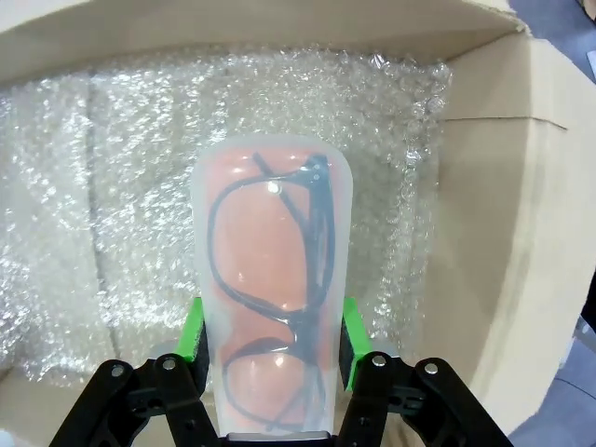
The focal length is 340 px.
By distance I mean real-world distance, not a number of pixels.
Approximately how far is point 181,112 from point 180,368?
0.143m

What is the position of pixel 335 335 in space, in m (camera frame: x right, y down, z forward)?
(0.015, 0.043, 0.133)

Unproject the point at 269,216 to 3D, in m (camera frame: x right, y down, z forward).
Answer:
(-0.010, -0.005, 0.120)

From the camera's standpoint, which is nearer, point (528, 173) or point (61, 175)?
point (528, 173)

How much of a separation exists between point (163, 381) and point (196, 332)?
0.104 feet

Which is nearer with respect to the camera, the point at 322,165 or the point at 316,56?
the point at 322,165

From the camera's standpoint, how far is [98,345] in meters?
0.221

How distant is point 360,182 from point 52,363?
11.27 inches

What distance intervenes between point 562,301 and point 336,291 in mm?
137

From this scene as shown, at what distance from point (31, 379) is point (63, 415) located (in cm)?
6.0

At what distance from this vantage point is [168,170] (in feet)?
0.616

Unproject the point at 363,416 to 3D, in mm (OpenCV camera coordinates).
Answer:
(17, 47, 76)

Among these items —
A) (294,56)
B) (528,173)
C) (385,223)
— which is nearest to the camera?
(528,173)

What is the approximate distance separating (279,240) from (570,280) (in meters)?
0.165

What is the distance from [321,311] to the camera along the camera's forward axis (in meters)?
0.129

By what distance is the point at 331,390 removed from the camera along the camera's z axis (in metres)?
0.141

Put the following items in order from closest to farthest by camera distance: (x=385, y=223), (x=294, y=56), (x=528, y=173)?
(x=528, y=173) < (x=294, y=56) < (x=385, y=223)

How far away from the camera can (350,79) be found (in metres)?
0.172

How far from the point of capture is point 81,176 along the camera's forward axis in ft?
0.615

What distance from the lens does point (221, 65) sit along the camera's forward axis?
0.169m

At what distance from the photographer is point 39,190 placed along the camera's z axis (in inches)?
7.44

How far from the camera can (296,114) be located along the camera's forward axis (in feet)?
0.585
